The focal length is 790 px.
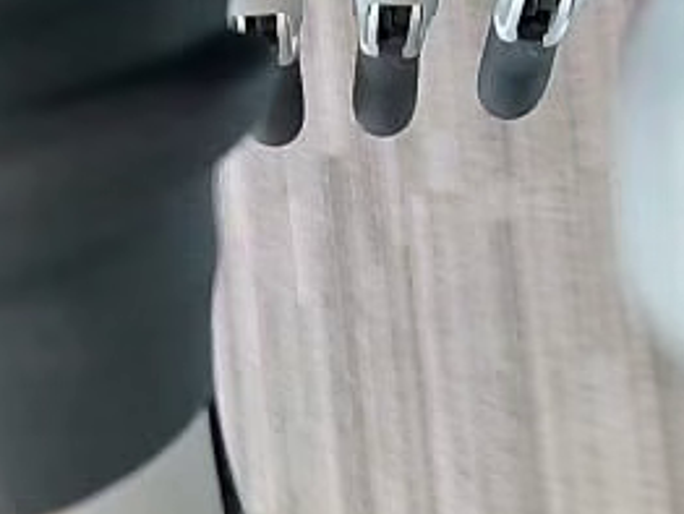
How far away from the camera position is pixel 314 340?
0.789m

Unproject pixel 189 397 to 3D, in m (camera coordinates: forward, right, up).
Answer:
(0.070, -0.013, -0.012)

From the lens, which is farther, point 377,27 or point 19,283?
point 377,27

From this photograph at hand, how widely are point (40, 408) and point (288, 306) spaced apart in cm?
74.6

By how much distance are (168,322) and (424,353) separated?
67.0cm

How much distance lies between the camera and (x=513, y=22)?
0.537 feet

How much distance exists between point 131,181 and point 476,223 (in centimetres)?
64.1

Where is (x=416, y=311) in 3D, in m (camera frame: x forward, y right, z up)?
(0.726, 0.068, -0.050)

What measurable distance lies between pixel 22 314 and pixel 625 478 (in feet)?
2.130

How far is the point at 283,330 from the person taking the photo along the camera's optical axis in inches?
31.81

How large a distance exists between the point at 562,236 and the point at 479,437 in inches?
7.60

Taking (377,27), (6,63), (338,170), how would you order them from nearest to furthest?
(6,63) < (377,27) < (338,170)

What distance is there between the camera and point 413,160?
711 millimetres

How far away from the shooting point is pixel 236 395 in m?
0.848

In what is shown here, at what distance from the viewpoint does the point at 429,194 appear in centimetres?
70.6

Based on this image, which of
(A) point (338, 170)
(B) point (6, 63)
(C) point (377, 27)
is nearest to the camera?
(B) point (6, 63)

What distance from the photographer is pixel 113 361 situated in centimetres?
6.2

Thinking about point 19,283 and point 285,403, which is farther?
point 285,403

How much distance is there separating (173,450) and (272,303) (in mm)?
747

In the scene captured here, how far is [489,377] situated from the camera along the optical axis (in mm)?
691

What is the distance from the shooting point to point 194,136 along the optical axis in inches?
2.41

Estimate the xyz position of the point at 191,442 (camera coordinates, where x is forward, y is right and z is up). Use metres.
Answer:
(0.071, -0.013, -0.016)

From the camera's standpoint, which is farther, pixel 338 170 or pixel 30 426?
pixel 338 170
